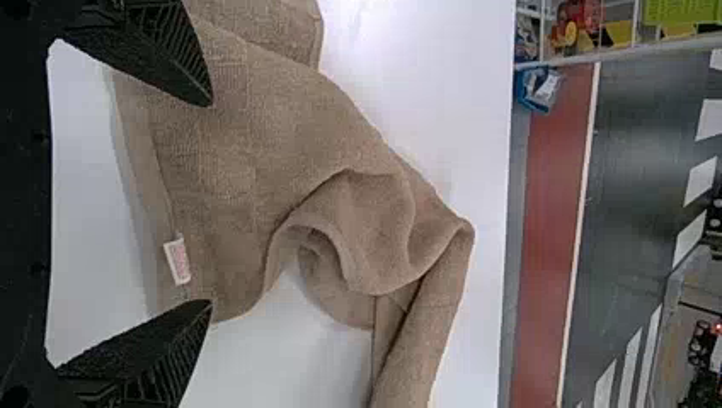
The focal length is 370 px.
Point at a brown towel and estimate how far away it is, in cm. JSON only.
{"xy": [271, 175], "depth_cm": 24.9}
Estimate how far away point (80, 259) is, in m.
0.203
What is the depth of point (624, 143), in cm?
319.1
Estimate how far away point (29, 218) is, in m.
0.090
